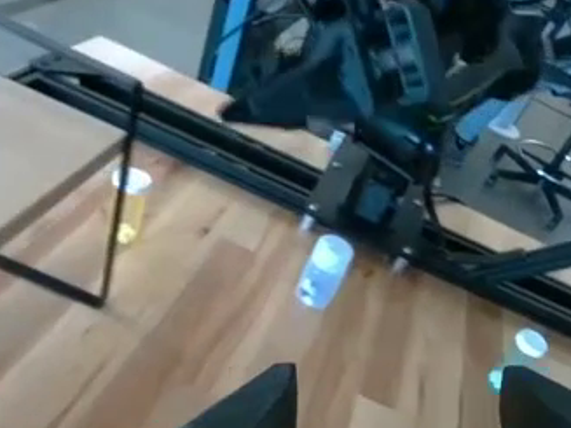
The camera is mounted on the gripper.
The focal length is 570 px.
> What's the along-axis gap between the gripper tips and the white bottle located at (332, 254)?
367 millimeters from the fingertips.
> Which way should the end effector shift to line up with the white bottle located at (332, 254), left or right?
Left, judging by the image.
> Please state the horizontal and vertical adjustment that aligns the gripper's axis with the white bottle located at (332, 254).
Go 33 millimeters to the left and 76 millimeters down.
